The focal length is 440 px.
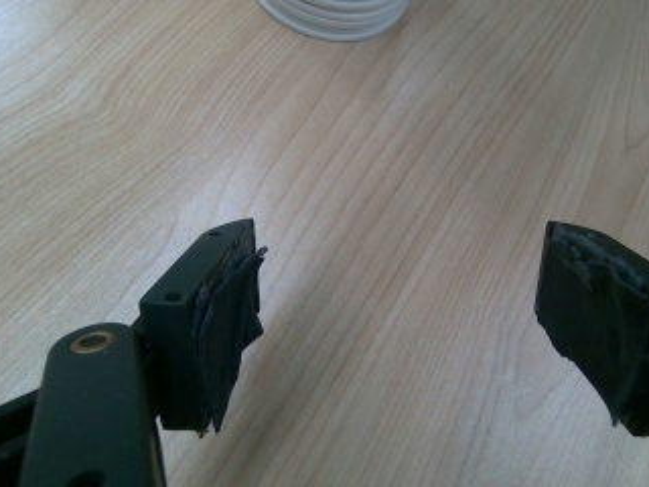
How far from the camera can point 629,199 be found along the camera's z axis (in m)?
0.173

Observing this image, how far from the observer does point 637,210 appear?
17.2cm

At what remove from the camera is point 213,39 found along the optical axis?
175 mm

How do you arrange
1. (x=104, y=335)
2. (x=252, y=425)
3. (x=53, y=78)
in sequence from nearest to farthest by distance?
1. (x=104, y=335)
2. (x=252, y=425)
3. (x=53, y=78)

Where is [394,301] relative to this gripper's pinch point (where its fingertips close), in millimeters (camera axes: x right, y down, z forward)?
(6, 12, 34)

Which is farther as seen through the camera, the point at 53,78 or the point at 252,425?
the point at 53,78

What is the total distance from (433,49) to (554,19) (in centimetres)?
7.0

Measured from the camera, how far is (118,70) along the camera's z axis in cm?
16.5

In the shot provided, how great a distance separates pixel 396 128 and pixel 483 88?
0.154ft

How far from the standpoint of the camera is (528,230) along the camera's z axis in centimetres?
16.2

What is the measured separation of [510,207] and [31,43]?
0.608 ft

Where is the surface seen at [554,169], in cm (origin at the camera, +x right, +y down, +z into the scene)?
(9.4, -3.0, 17.4)

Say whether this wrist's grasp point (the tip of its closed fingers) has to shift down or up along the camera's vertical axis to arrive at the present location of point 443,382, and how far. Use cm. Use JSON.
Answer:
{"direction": "down", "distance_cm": 3.7}

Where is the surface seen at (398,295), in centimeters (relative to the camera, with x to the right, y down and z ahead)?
(2.5, 1.7, 14.8)

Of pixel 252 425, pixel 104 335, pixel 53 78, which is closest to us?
pixel 104 335

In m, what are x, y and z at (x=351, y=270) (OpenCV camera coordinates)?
(0.010, 0.009, 0.149)

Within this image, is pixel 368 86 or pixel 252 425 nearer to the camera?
pixel 252 425

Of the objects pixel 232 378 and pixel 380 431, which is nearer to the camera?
pixel 232 378

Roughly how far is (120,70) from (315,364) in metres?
0.127

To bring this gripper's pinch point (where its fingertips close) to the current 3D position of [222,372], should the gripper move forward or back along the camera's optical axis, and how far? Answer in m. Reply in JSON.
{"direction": "back", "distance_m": 0.032}

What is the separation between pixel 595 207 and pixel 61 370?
18.3cm

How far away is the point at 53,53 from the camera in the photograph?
16.4 cm

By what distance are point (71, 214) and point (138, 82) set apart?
2.15 inches

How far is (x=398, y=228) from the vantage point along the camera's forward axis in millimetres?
156

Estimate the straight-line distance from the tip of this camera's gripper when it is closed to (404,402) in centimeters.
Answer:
4.9

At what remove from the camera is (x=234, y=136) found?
0.161 m

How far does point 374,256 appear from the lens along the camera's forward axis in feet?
0.497
